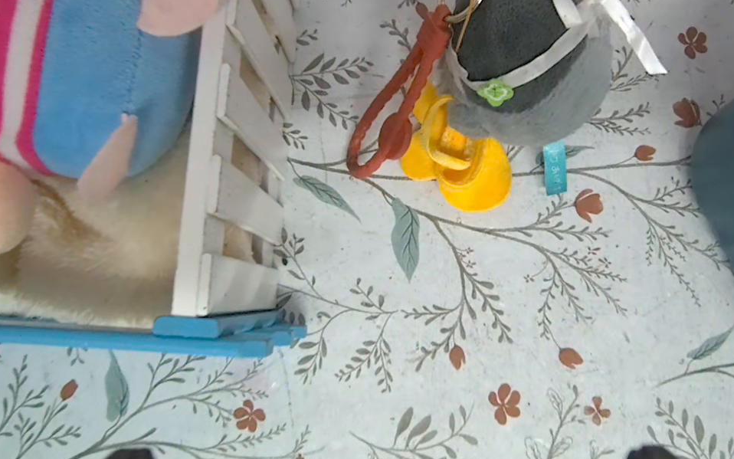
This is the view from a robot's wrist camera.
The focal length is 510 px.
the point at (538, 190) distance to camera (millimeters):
262
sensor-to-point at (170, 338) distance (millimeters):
171
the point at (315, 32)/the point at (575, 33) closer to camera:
point at (575, 33)
